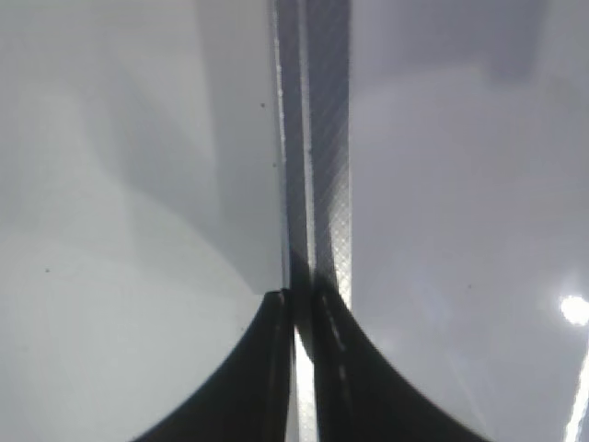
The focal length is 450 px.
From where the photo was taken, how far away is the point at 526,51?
0.101 metres

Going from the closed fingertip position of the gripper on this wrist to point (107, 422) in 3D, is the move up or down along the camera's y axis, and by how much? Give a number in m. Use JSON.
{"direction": "down", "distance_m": 0.030}

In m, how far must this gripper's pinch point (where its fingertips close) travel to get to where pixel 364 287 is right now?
0.021

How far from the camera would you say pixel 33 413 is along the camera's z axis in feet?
0.439

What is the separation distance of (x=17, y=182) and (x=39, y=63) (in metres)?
0.028

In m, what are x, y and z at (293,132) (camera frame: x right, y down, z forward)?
(0.000, -0.017, 0.102)

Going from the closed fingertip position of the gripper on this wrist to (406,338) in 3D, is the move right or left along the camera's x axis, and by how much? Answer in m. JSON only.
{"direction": "right", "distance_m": 0.029}

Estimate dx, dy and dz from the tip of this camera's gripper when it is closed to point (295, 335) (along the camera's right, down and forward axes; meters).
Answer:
(-0.002, 0.000, 0.005)

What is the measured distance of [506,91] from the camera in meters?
0.104

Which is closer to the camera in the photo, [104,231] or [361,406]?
[361,406]

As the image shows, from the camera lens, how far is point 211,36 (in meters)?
0.097

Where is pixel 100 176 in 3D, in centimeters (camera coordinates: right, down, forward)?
(-4.6, -0.7, 10.7)

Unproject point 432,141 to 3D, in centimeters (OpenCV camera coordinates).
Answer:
(3.2, -1.5, 10.6)

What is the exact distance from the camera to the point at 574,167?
114mm

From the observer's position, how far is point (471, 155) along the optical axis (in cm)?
10.9

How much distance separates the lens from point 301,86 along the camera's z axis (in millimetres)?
98

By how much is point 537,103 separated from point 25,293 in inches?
5.29

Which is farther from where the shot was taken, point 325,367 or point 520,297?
point 520,297

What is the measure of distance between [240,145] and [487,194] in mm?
62

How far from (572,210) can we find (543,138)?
2.4 centimetres

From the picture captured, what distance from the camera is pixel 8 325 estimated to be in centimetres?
12.1

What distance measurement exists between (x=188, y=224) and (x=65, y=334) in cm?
4.7

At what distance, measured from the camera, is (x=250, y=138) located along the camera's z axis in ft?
0.336

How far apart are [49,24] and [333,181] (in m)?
0.069
